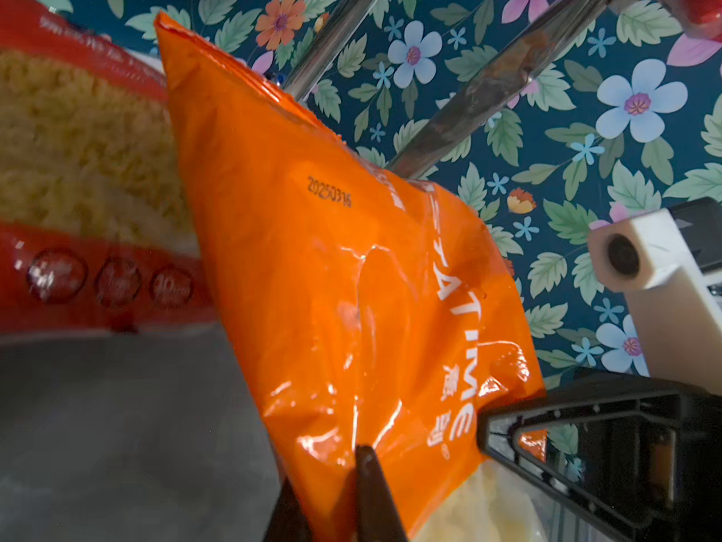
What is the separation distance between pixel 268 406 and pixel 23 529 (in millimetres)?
213

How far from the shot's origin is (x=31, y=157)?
16.8 centimetres

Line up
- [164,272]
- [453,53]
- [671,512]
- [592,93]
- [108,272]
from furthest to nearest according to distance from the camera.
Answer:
[453,53], [592,93], [164,272], [108,272], [671,512]

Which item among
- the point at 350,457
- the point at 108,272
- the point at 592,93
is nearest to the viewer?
the point at 350,457

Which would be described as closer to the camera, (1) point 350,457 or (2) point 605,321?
(1) point 350,457

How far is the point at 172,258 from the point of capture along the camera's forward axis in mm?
207

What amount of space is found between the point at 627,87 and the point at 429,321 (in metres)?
0.532

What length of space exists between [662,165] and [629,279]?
0.426m

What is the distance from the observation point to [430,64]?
59.9 centimetres

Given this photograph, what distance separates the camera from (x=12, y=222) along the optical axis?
153 millimetres

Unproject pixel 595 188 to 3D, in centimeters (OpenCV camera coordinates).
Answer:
(32.7, -11.1, 54.6)

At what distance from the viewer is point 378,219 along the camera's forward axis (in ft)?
0.405

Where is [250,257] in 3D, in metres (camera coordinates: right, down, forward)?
(-0.027, -0.003, 0.089)

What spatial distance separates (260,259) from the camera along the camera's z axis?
89 millimetres

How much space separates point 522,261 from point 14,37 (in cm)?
63.1

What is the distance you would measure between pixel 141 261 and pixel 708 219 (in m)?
0.268

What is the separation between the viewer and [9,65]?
17.4 cm

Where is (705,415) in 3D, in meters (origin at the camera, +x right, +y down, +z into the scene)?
(0.133, 0.052, 0.157)

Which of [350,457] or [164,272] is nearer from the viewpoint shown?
[350,457]

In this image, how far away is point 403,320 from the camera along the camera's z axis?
0.124 meters

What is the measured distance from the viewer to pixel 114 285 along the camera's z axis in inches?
7.09

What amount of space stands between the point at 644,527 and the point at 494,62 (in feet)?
0.932
